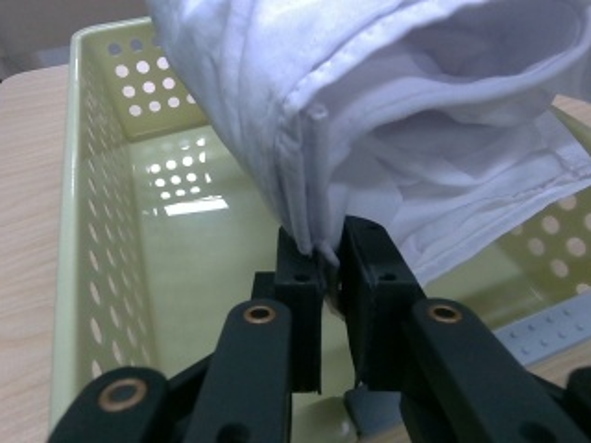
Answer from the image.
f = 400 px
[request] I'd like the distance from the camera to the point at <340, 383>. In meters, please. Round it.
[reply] 0.18 m
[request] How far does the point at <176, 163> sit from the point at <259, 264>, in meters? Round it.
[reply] 0.12 m
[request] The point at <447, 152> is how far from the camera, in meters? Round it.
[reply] 0.15 m
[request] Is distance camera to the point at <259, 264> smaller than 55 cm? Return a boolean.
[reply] true
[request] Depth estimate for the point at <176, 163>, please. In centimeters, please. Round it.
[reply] 30 cm
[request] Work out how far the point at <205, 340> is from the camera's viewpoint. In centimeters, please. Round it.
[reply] 20 cm
